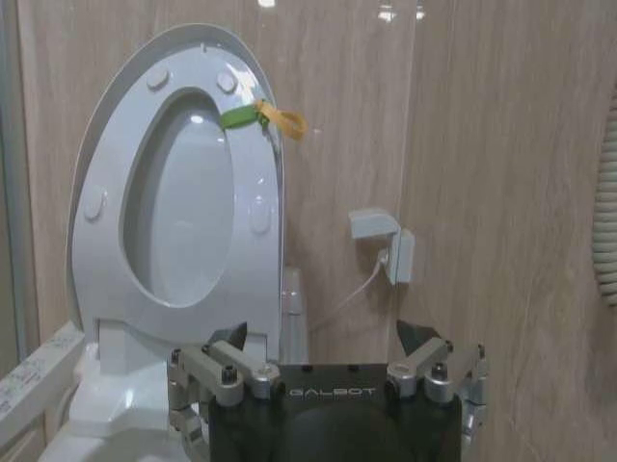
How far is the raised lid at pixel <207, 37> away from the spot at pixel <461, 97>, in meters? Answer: 0.515
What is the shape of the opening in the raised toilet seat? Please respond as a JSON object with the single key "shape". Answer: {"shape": "oval"}
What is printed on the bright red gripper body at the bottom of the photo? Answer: The gripper body is black rather than red, and it bears the word "GALBOT".
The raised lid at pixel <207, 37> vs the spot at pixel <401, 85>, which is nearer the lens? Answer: raised lid at pixel <207, 37>
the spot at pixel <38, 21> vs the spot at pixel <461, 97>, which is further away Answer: spot at pixel <38, 21>
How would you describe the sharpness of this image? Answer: Slightly soft, but legible
